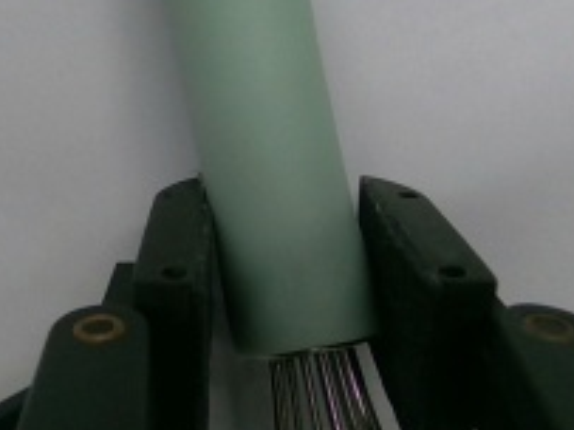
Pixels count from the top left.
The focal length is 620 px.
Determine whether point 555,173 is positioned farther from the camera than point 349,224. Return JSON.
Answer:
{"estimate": true}
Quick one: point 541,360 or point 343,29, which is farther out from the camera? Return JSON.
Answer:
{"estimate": "point 343,29"}
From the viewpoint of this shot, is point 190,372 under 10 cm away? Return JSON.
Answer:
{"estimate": true}
